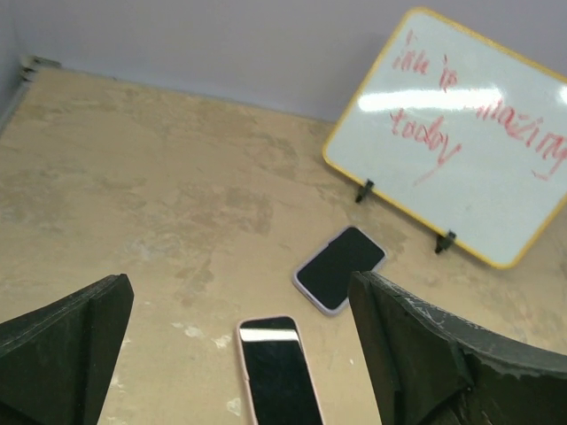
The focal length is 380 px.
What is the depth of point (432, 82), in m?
0.586
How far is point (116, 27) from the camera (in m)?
0.625
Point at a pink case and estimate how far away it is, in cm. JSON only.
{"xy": [242, 362], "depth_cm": 41.4}
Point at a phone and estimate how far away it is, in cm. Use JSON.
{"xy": [283, 403], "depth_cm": 39.6}
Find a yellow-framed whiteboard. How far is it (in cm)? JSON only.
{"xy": [477, 136], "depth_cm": 57.5}
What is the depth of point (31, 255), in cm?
43.2
